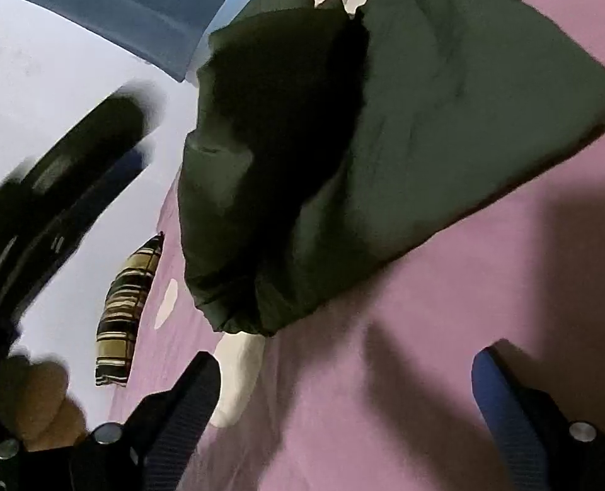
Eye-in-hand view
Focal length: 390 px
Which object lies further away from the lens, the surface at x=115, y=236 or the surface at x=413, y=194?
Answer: The surface at x=115, y=236.
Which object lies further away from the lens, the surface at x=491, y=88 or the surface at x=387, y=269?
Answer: The surface at x=387, y=269.
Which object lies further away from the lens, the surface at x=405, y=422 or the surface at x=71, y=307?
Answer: The surface at x=71, y=307.
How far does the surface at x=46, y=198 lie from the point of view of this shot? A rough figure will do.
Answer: 90 mm.
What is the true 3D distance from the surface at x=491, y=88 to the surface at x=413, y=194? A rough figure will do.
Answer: 56 mm.
